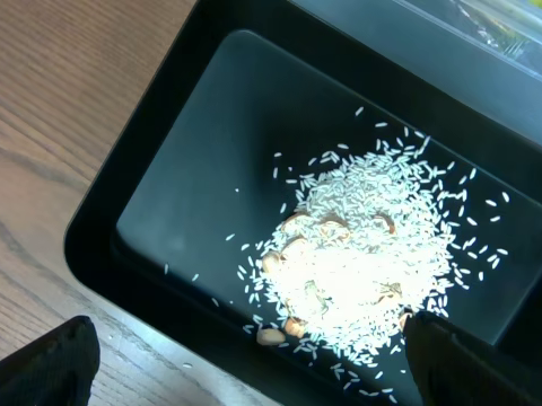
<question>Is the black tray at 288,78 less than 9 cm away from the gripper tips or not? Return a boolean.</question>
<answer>false</answer>
